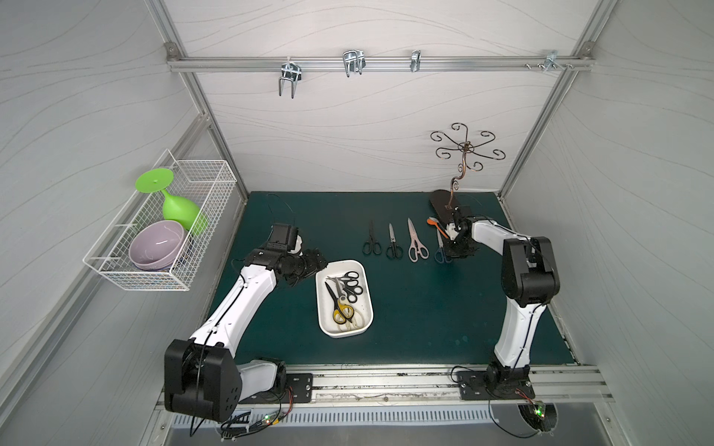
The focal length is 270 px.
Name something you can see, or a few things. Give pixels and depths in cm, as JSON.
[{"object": "large black scissors", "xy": [373, 246], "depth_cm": 106.1}, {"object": "black handled steel scissors", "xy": [395, 251], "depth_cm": 103.3}, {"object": "pink scissors", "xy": [417, 249], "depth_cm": 104.5}, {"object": "brown metal hook stand", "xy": [446, 204], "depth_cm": 116.2}]
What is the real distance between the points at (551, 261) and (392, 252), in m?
0.554
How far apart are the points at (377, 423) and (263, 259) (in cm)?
52.8
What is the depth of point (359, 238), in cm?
107.9
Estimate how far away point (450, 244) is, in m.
0.948
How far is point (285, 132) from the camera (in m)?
1.029
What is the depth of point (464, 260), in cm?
102.2
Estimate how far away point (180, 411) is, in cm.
41.5
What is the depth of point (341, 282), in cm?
95.8
